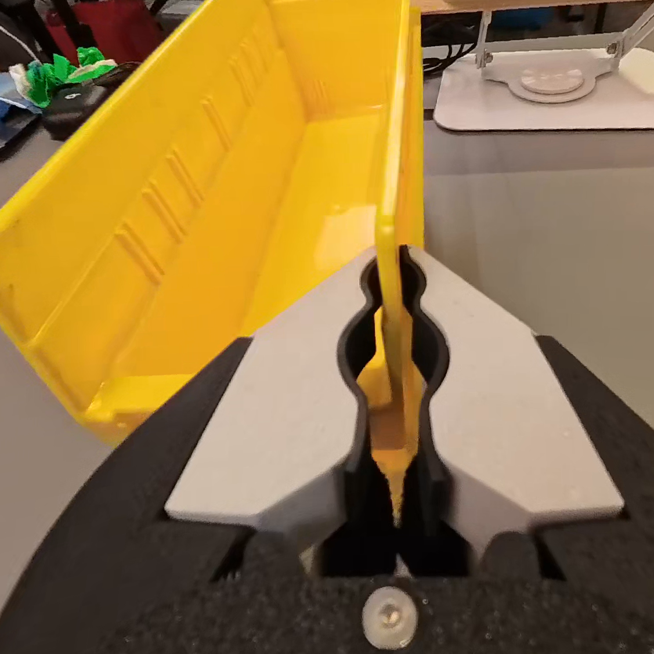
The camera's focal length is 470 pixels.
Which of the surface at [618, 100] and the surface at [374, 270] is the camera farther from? The surface at [618, 100]
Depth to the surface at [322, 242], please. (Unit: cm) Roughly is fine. About 26 cm
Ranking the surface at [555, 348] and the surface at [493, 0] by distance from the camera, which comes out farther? The surface at [493, 0]
